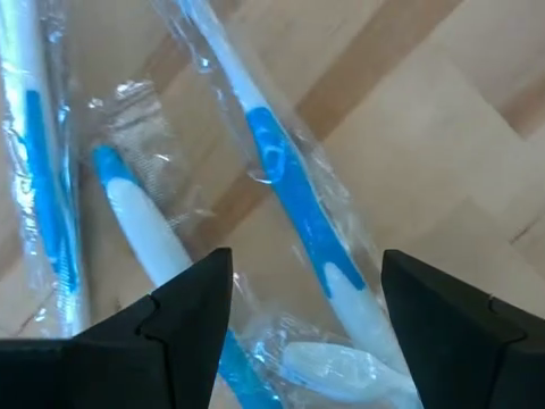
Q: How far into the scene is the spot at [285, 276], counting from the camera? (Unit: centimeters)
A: 11.7 centimeters.
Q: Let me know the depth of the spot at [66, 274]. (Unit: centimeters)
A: 11.1 centimeters.
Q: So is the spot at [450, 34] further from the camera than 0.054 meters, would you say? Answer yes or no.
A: Yes.
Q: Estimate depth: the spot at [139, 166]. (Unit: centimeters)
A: 11.0 centimeters.
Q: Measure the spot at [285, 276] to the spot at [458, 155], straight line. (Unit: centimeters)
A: 6.5 centimeters.
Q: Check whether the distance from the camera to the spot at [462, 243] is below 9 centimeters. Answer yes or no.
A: No.
